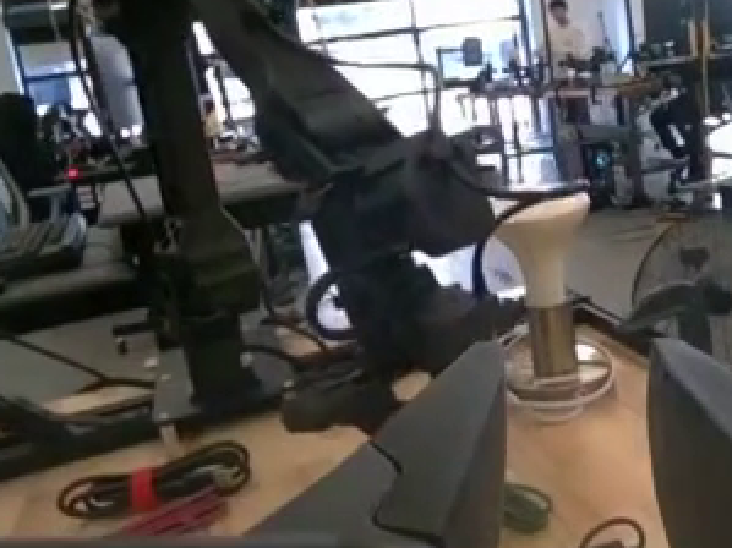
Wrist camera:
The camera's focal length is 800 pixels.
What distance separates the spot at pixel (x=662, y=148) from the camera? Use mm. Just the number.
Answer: 4769
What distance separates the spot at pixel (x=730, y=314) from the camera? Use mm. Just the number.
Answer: 2339
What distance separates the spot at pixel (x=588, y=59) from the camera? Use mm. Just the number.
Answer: 5140
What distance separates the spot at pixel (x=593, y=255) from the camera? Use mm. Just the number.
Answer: 4163
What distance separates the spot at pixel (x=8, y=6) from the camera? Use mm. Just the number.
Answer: 5763
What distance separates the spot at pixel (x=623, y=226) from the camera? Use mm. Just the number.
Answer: 4639
